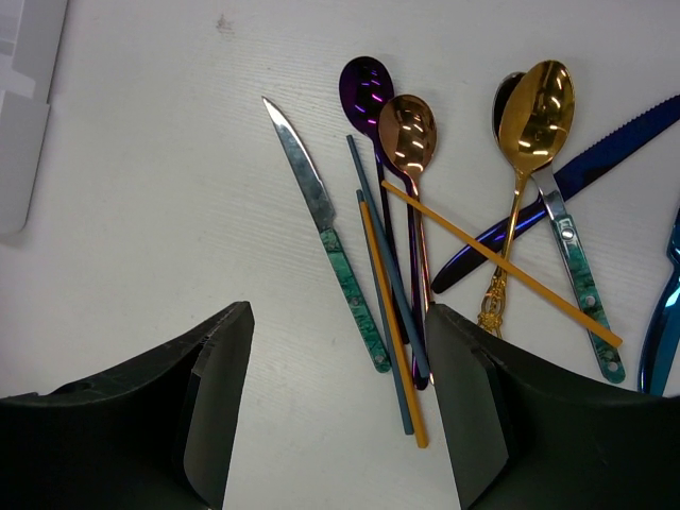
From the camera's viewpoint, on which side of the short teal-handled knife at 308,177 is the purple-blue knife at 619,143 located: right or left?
Right
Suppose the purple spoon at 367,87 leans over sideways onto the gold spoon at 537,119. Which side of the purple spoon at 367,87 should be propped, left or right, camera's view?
Right
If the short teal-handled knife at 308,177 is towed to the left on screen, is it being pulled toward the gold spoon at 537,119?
No
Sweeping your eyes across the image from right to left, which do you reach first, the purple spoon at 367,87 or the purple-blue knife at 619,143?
The purple-blue knife
